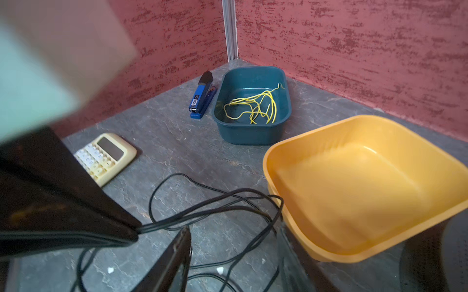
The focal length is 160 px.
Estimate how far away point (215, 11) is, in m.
0.62
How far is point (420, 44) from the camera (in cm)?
31.4
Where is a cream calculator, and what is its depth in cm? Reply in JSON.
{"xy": [106, 155], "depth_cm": 36.3}
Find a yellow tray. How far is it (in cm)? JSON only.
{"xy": [368, 185], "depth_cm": 27.4}
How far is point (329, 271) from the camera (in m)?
0.21
